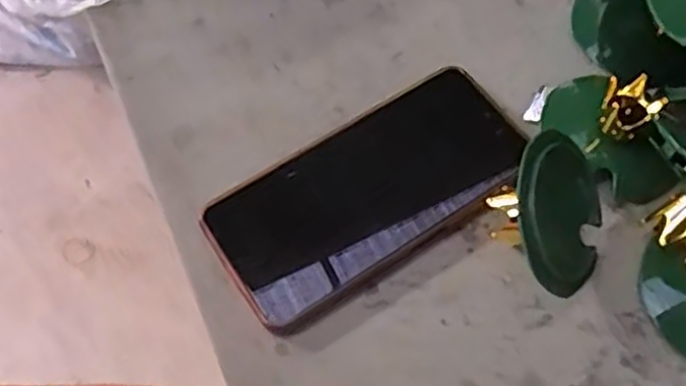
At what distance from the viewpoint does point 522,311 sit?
1.116ft

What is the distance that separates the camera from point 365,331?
0.336m

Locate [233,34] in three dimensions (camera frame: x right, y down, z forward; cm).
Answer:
(-6.4, -9.5, 42.8)

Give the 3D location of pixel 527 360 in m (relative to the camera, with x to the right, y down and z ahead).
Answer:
(0.085, 0.077, 0.328)

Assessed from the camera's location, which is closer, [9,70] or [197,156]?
[197,156]

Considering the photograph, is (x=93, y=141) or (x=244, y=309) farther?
(x=93, y=141)

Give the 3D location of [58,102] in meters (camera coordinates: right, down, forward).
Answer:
(-0.489, -0.157, 1.255)

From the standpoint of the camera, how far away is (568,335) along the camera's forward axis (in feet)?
1.094

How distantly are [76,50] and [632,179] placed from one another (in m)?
1.106

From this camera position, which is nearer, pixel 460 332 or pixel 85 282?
pixel 460 332

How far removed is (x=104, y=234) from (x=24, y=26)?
39.6 cm

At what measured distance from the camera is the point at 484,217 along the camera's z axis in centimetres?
36.3

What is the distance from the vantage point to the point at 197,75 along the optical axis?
1.371 ft

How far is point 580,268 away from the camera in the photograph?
0.333 m

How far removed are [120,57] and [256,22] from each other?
3.19 inches

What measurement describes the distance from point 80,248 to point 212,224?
85.6cm

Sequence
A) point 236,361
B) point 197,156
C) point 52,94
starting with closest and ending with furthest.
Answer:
1. point 236,361
2. point 197,156
3. point 52,94

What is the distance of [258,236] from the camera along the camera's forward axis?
1.156ft

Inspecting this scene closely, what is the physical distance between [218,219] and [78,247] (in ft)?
2.823

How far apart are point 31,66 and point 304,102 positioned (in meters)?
1.060

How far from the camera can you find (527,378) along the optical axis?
32.3 centimetres

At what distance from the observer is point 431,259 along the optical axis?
13.86 inches

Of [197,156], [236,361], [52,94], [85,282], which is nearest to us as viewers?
[236,361]
